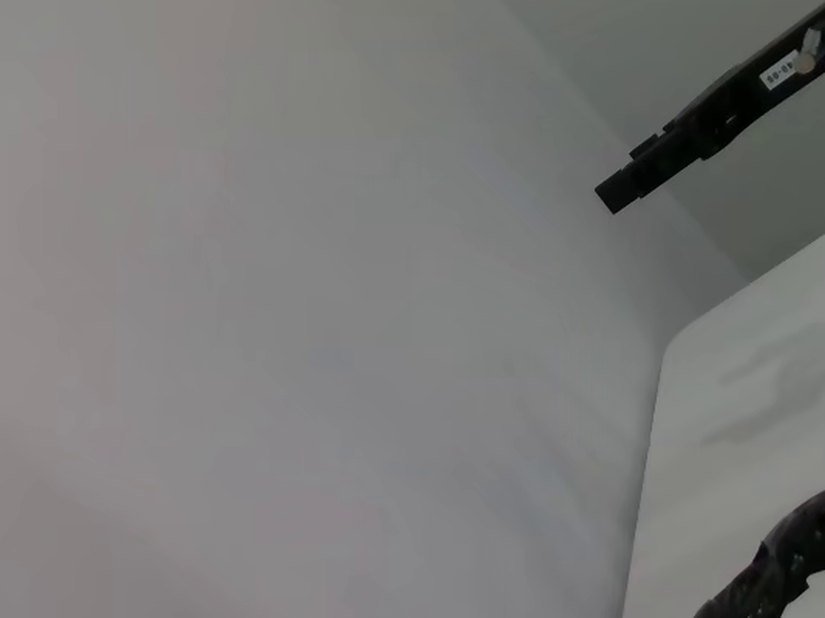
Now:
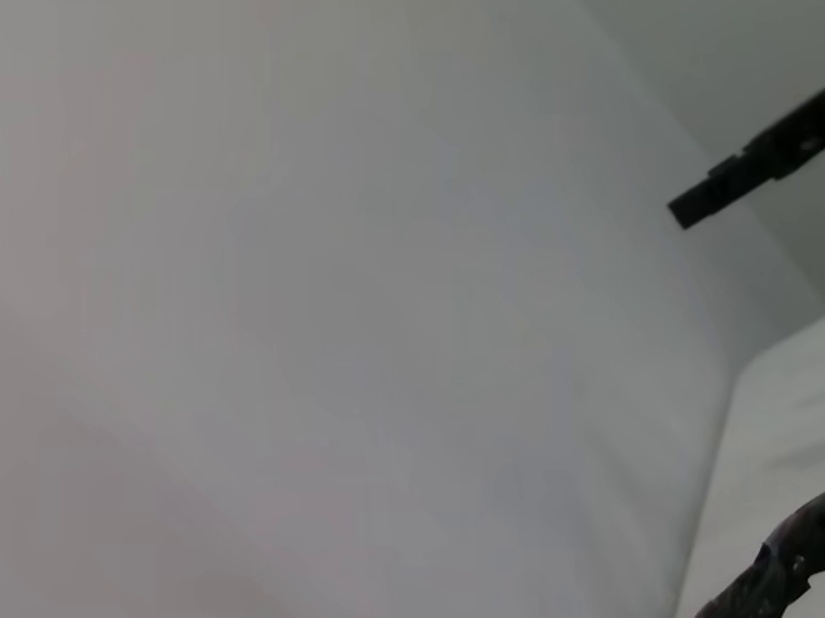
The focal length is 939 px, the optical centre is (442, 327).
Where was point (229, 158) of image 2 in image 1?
[133, 166]
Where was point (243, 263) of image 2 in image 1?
[157, 277]
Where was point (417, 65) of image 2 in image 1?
[324, 57]
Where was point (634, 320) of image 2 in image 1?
[561, 305]
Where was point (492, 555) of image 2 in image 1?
[441, 560]
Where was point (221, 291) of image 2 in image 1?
[136, 309]
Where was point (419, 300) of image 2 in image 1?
[346, 302]
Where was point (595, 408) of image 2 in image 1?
[531, 398]
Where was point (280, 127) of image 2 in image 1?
[185, 130]
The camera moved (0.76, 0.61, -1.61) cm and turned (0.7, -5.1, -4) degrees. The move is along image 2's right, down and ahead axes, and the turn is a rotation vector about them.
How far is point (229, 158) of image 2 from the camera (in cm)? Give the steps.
Match in image 1: (133, 166)
Lens distortion: small
Corrected for the turn = (133, 166) rotated by (-0.7, 5.1, 4) degrees = (235, 164)
Disparity in x = 235 - 229 = 6 px, too small to triangulate
Depth by eye ≈ 47.1 cm
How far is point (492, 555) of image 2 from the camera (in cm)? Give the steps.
Match in image 1: (441, 560)
Lens distortion: small
Corrected for the turn = (441, 560) rotated by (-0.7, 5.1, 4) degrees = (508, 575)
Disparity in y = 575 - 555 = 20 px
Pixels from centre = 575 - 327 = 248 px
Depth = (focal length · move down - pixels from centre · move ahead) / disparity = (939 · 0.61 - 248 · (-1.61)) / 20 = (572.79 - (-399.28)) / 20 = 972.07 / 20 = 48.6 cm
